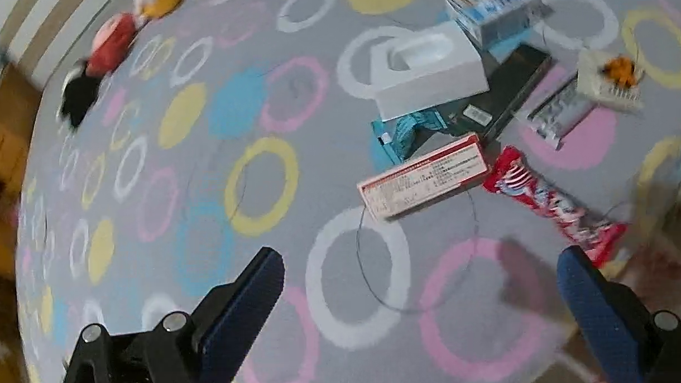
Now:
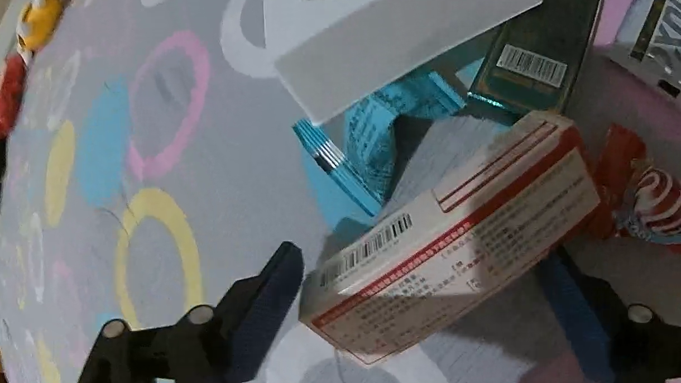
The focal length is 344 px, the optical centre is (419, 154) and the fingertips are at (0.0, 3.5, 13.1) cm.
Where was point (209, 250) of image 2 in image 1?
[306, 173]
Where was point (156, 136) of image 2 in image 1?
[285, 111]
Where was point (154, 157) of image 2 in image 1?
[282, 121]
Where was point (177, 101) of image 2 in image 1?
[303, 96]
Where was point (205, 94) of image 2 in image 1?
[322, 97]
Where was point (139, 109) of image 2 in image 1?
[273, 93]
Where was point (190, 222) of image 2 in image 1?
[298, 159]
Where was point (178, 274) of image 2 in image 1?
[280, 183]
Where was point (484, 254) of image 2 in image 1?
[433, 175]
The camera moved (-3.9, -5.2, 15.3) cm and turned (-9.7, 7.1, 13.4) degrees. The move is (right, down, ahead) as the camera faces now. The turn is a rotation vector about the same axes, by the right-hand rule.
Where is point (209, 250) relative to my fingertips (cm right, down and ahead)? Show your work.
In image 1: (306, 173)
Lens distortion: too large to triangulate
Depth by eye ≈ 13.6 cm
Right of the camera ≈ -9.9 cm
Down from the camera ≈ 4.6 cm
Offset = (right, down, depth) − fingertips = (-9.9, 4.6, 13.6) − (0.0, 3.5, 13.1) = (-9.9, 1.1, 0.5) cm
Between the fingers? no
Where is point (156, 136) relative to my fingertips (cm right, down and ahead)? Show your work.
In image 1: (285, 111)
Lens distortion: too large to triangulate
Depth by eye ≈ 16.3 cm
Right of the camera ≈ -15.9 cm
Down from the camera ≈ -1.1 cm
Offset = (right, down, depth) − fingertips = (-15.9, -1.1, 16.3) − (0.0, 3.5, 13.1) = (-15.9, -4.6, 3.2) cm
Between the fingers? no
